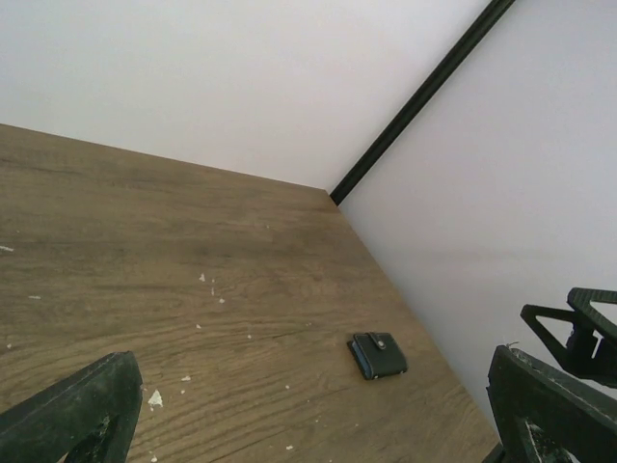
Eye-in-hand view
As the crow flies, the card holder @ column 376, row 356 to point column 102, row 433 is 59.6 centimeters.
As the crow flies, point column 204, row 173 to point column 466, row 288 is 61.0 centimeters.
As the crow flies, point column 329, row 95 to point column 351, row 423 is 62.0 centimeters.
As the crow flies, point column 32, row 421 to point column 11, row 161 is 57.6 centimeters.
